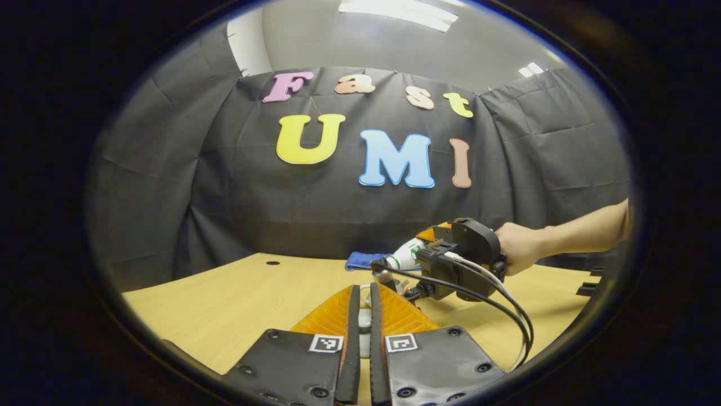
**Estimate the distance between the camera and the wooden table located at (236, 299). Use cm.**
29.7 cm

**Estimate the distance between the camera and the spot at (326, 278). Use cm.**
53.7 cm

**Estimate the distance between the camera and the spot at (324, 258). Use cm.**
80.2 cm

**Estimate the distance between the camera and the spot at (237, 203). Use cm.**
72.0 cm

